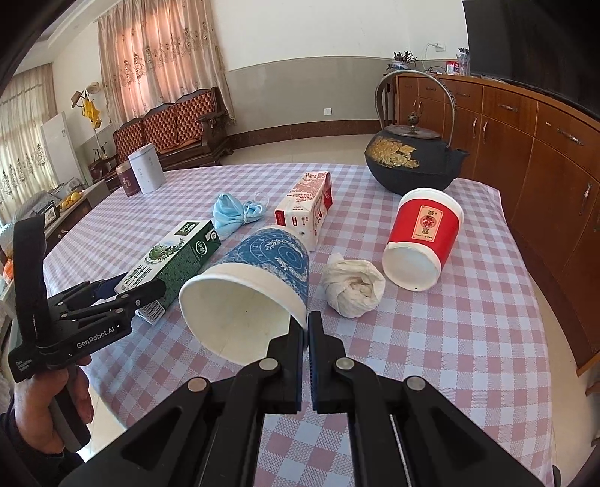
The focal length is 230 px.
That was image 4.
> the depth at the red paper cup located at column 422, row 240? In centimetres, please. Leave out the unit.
16.5
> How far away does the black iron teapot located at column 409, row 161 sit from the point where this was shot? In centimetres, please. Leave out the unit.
25.4
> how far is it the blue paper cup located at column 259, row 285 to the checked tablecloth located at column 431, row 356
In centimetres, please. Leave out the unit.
13.7
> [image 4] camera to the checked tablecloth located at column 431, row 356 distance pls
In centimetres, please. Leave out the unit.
14.1
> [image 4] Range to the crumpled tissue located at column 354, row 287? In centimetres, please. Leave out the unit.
17.3
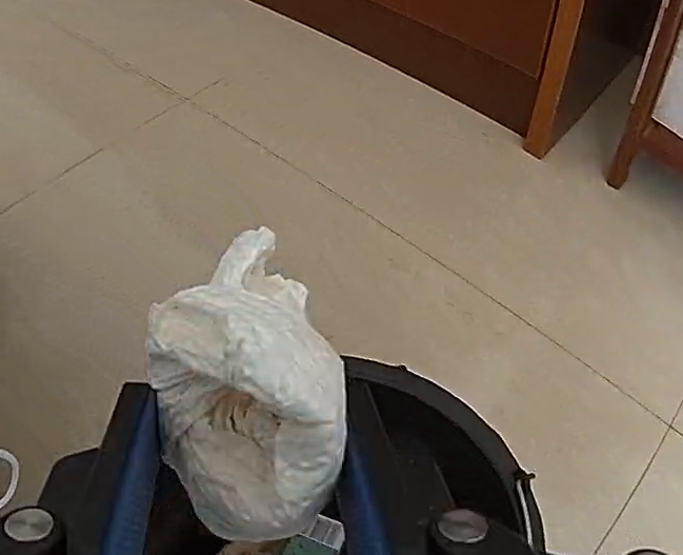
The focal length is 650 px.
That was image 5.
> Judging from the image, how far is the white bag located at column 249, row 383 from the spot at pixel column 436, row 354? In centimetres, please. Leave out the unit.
58.3
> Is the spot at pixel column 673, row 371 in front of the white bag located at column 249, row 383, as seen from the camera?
nope
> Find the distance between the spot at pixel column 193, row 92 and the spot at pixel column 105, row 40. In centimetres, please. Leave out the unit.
24.4
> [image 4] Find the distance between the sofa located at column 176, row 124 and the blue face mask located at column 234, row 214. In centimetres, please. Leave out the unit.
258.0
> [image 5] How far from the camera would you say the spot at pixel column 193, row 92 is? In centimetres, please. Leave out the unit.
92.2
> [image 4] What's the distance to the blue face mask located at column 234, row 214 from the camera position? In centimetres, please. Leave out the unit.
29.5
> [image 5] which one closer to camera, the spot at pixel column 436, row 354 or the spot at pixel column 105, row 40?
spot at pixel column 436, row 354
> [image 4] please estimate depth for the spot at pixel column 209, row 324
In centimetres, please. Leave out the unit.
13.1
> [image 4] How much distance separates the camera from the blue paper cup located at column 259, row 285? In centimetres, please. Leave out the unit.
10.1
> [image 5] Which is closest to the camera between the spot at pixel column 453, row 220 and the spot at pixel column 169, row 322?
spot at pixel column 169, row 322
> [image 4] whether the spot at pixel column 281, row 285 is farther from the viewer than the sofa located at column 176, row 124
nope
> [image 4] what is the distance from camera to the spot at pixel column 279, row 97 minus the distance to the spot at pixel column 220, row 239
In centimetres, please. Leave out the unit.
177.7
